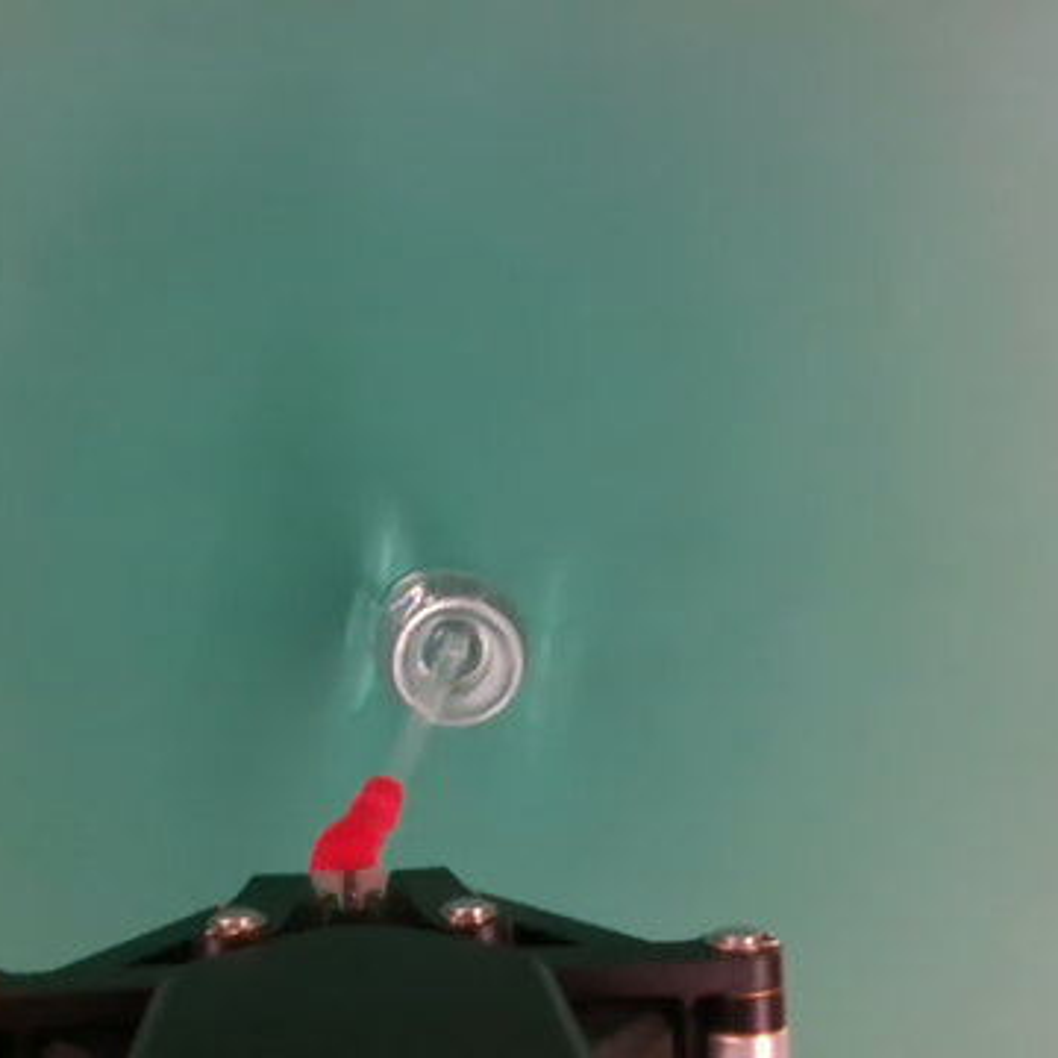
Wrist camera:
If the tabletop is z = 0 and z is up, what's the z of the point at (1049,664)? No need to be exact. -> 0 cm
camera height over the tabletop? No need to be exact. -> 45 cm
